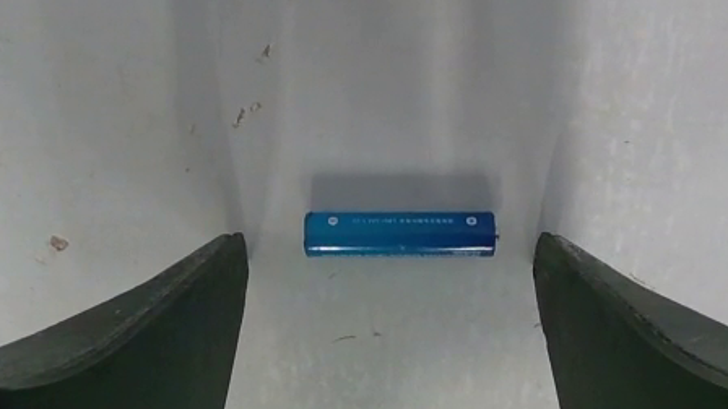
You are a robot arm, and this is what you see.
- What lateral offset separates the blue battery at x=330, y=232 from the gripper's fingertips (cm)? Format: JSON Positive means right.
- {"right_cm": -1.3}
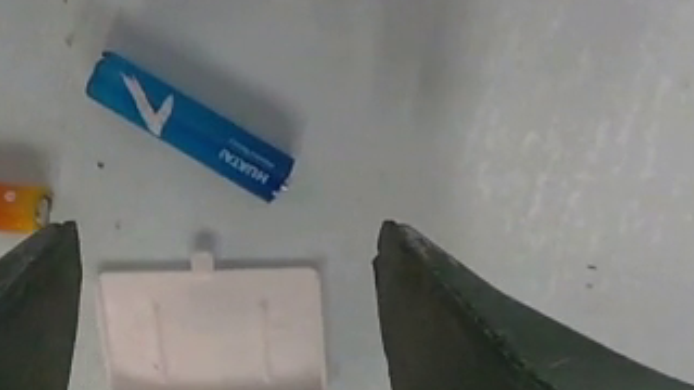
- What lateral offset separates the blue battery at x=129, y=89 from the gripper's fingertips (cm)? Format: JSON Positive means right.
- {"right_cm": -1.9}
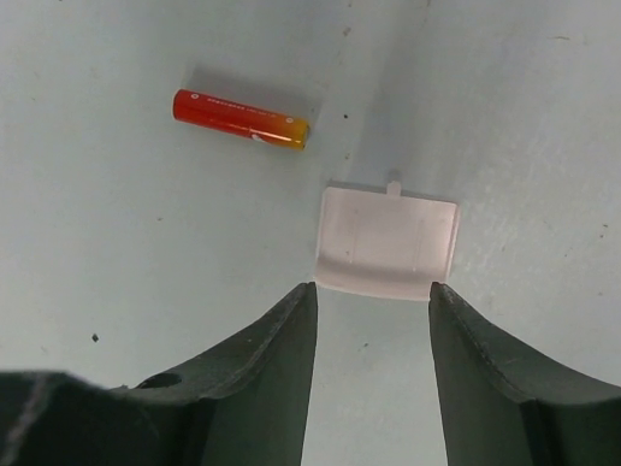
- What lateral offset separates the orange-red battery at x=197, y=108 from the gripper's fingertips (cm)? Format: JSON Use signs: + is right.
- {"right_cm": -5.6}
